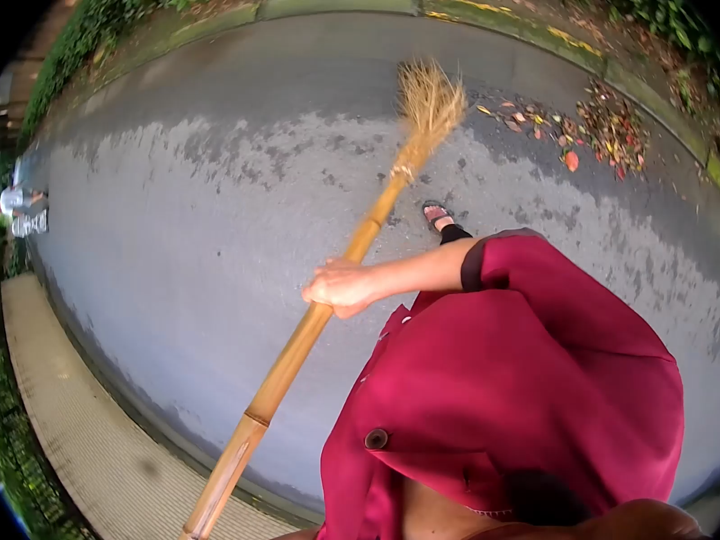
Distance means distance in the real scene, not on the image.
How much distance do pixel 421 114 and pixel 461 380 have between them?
848 millimetres

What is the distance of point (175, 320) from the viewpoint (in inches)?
66.92

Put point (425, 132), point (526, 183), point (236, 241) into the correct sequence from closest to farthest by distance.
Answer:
point (425, 132) → point (526, 183) → point (236, 241)

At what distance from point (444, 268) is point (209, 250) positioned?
1.50 meters

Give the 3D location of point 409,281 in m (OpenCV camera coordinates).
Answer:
(0.056, 0.013, 0.317)

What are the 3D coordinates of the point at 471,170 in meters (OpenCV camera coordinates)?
(0.464, -0.426, 1.049)

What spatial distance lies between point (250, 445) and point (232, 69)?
1.86 m

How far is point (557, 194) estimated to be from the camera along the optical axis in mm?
948

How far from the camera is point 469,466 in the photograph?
5.09 inches

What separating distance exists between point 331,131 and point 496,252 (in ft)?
3.72

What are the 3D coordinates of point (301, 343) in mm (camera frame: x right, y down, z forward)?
(-72, 90, 330)

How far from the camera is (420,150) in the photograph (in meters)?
0.63

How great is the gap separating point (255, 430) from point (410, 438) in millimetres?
186

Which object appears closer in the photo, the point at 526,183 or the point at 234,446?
the point at 234,446

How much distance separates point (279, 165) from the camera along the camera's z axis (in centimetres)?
124.1

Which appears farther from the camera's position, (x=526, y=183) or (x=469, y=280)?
(x=526, y=183)

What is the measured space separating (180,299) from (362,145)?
151.8 cm

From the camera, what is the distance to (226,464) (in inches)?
8.85

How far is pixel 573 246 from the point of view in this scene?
0.97 metres

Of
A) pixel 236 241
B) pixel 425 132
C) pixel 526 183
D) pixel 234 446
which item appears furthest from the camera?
pixel 236 241

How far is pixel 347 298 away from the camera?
34.2 centimetres

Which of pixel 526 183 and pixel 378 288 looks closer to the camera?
pixel 378 288

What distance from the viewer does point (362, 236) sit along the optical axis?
45.0 cm
